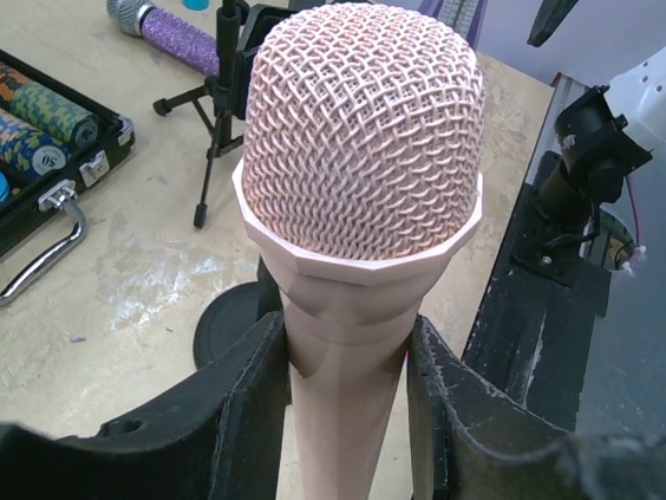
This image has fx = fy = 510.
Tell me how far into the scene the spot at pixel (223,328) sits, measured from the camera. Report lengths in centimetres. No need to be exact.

42 cm.

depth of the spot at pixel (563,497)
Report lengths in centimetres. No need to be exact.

4 cm.

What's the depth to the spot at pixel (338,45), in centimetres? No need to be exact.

8 cm.

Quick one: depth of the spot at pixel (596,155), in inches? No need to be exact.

18 in.

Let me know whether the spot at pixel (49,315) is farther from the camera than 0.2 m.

Yes.

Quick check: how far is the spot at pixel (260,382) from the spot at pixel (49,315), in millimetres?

375 mm.

